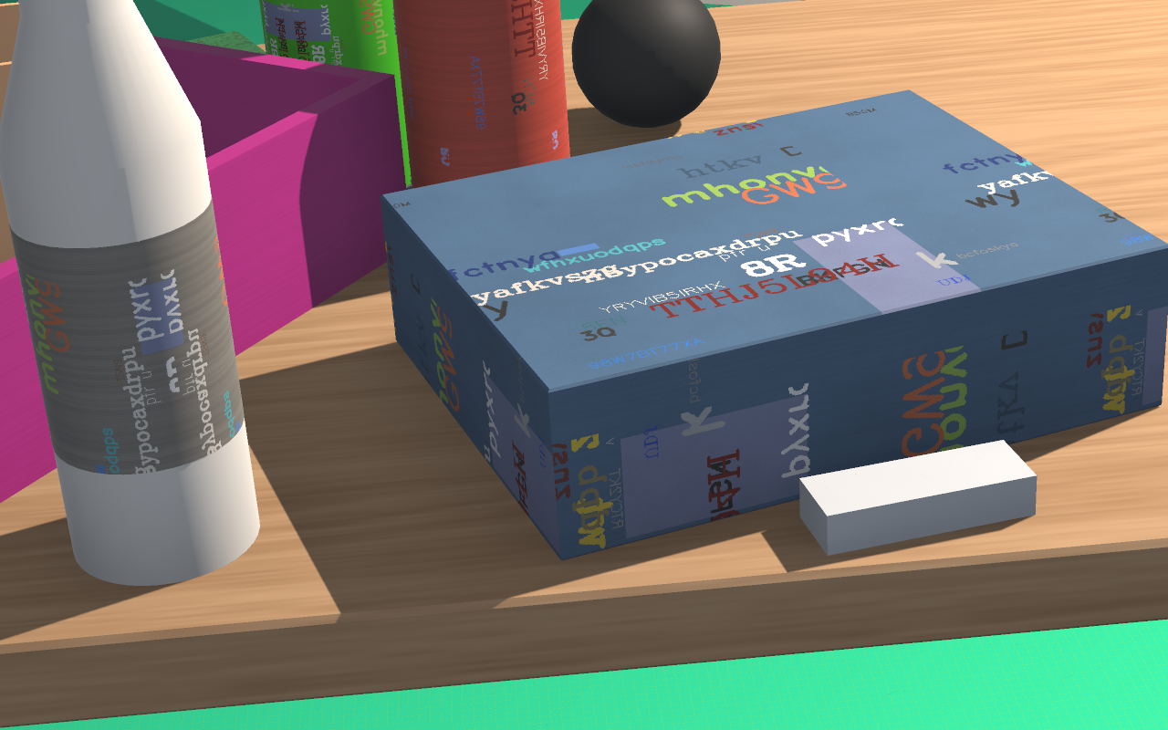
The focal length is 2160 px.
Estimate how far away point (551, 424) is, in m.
0.651
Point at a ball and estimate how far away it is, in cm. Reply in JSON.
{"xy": [646, 58], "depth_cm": 96.5}
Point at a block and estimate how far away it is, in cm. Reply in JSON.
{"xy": [917, 496], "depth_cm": 66.7}
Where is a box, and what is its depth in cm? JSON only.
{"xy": [766, 312], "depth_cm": 68.4}
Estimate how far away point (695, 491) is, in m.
0.681
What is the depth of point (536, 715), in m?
2.027
